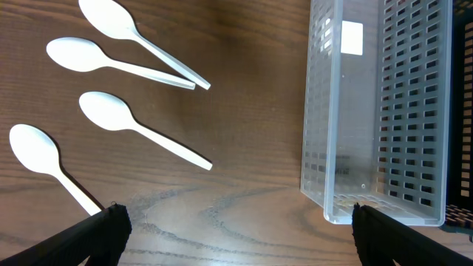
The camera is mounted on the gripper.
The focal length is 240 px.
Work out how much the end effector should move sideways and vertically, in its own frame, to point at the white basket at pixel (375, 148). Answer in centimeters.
right by 18.5 cm / down by 8.8 cm
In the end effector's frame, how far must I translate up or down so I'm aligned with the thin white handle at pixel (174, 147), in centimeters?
down by 6.7 cm
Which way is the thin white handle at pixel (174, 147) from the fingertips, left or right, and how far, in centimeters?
left by 7.5 cm
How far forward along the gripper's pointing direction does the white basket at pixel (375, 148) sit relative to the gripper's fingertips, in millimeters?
212 mm
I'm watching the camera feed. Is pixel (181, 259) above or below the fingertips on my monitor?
below
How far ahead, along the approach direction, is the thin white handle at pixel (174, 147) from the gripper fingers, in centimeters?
17.6 cm
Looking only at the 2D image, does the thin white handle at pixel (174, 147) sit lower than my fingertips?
no
